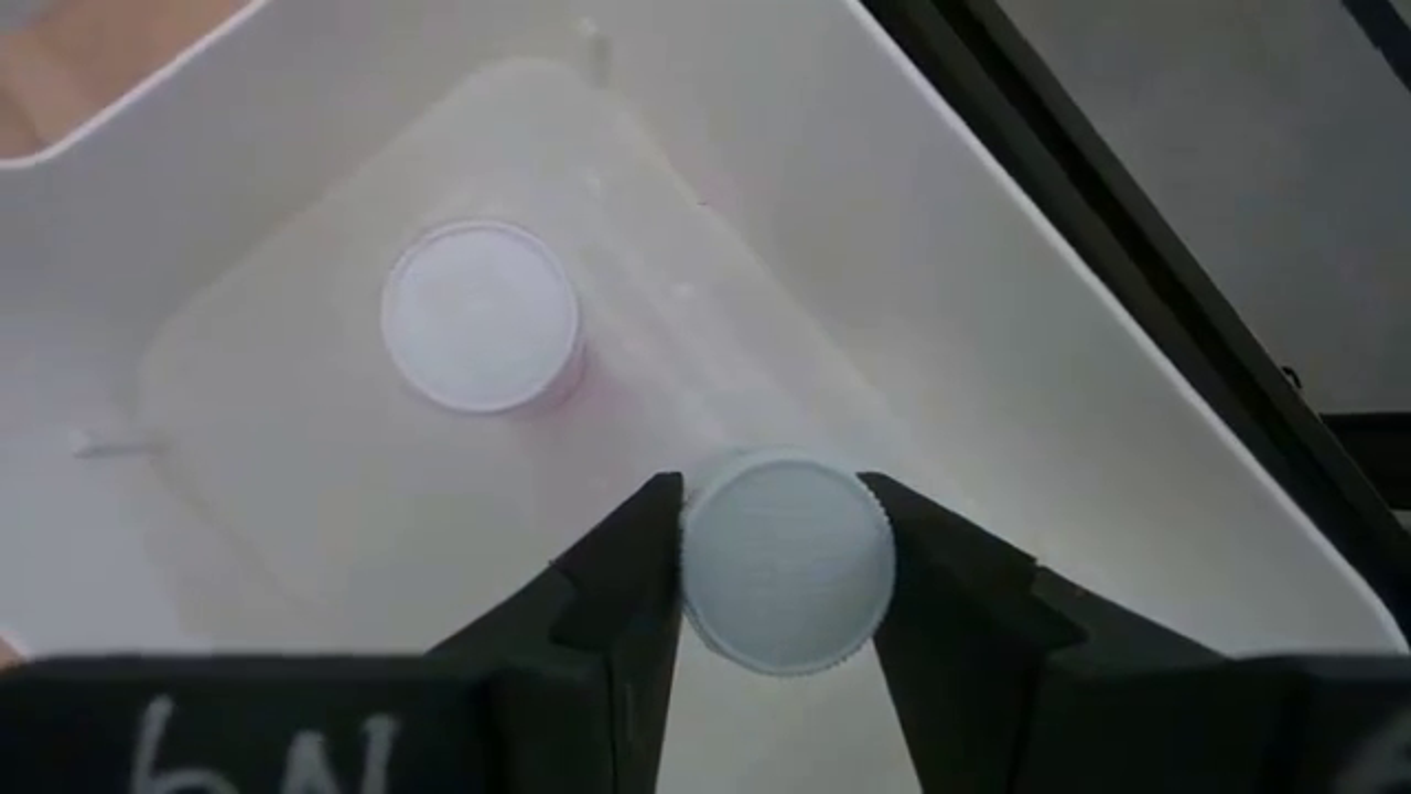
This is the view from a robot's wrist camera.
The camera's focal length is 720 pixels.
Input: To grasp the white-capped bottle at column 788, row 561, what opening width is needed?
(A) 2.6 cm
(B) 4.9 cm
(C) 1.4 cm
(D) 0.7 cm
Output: A
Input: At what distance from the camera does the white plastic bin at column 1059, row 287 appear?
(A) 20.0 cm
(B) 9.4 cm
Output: B
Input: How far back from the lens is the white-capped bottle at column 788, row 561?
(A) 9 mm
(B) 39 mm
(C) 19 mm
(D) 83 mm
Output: D
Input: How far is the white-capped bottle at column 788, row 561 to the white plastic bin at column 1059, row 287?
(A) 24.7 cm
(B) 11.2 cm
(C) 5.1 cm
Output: C
